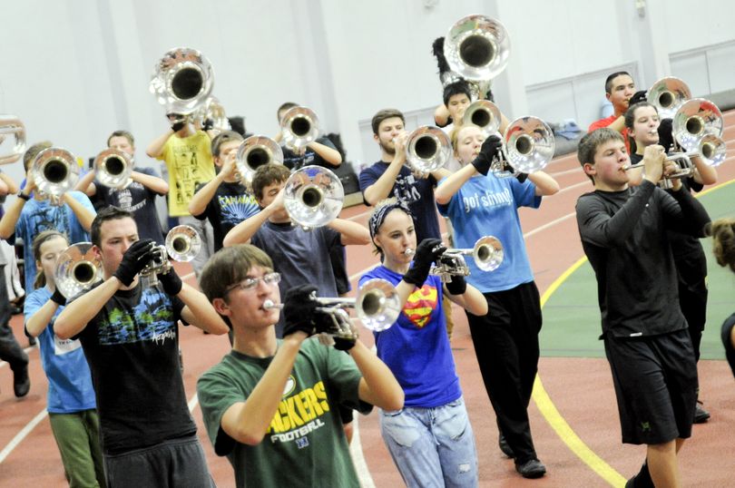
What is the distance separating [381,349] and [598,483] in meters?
1.94

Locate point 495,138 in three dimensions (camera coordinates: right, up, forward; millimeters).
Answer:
(752, 619, 6230)

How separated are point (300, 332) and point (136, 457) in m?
1.85

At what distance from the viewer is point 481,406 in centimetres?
815

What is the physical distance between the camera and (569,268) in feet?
41.7

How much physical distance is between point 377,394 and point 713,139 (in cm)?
330

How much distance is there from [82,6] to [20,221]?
442 inches

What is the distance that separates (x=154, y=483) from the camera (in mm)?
4906

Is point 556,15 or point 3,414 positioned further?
point 556,15

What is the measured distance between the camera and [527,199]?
6844 millimetres

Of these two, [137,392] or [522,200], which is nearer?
[137,392]

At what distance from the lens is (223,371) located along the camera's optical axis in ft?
12.4

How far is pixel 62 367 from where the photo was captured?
6.42 meters

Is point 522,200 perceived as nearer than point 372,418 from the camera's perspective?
Yes

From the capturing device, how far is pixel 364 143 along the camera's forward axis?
76.6ft

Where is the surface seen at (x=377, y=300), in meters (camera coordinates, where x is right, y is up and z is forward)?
(0.03, -0.20, 3.80)

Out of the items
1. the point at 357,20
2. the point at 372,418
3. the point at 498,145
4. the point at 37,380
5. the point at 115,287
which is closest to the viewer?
the point at 115,287

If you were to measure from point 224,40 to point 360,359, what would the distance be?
18.1 m

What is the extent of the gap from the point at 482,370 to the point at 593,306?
4.42m

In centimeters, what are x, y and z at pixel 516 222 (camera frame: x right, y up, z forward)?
(96, 14, 681)

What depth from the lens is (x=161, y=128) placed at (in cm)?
1966

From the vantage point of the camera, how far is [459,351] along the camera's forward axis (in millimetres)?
9789

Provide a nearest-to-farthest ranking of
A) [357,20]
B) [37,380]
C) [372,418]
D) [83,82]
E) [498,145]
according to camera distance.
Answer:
[498,145]
[372,418]
[37,380]
[83,82]
[357,20]
